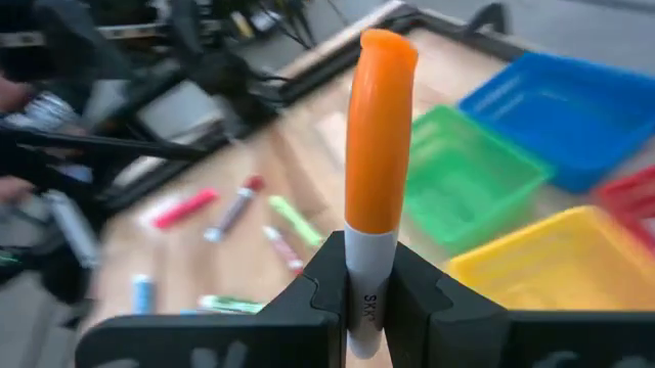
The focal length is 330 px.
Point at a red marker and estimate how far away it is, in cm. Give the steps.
Position in the image: (189, 205)
Opposite edges: (156, 226), (214, 191)
Apparent size = √((214 - 156)² + (226 - 191)²) = 68 px
Physical size ≈ 11.6 cm
Distance from the camera = focal length · physical size / apparent size = 330 · 11.6 / 68 = 56.3 cm
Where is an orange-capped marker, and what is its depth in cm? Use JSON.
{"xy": [379, 139], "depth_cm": 6.1}
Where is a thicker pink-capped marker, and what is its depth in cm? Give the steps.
Position in the image: (215, 233)
Opposite edges: (209, 240), (260, 177)
Apparent size = √((260 - 209)² + (240 - 177)²) = 81 px
Physical size ≈ 12.2 cm
Distance from the camera = focal length · physical size / apparent size = 330 · 12.2 / 81 = 49.7 cm
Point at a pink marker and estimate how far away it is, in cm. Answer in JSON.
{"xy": [294, 262], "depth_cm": 38.6}
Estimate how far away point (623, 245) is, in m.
0.216
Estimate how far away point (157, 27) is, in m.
0.298
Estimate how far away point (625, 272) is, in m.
0.221
